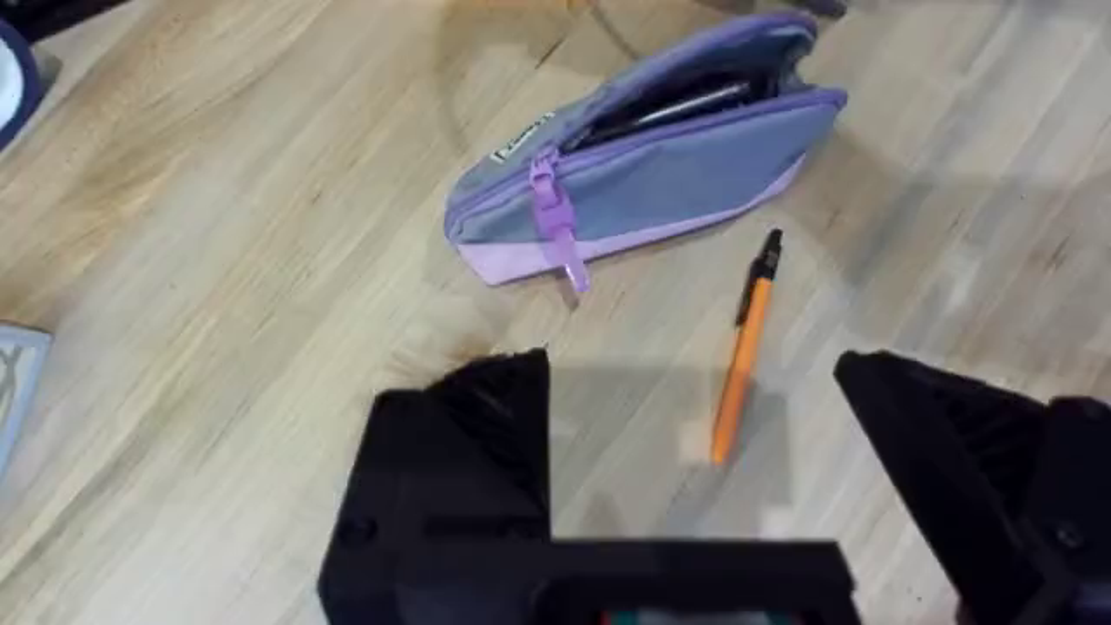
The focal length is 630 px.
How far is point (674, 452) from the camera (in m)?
0.373
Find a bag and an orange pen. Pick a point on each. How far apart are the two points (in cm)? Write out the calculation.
Bag: at (646, 155), depth ≈ 30.3 cm
Orange pen: at (747, 349), depth ≈ 37.7 cm
Gap across the image ≈ 12.0 cm
Depth gap = 37.7 - 30.3 = 7.4 cm
Distance = sqrt(gap across the image^2 + depth gap^2) = sqrt(12.0^2 + 7.4^2) = 14.1 cm
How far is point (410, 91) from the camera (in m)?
0.410
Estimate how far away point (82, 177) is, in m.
0.398
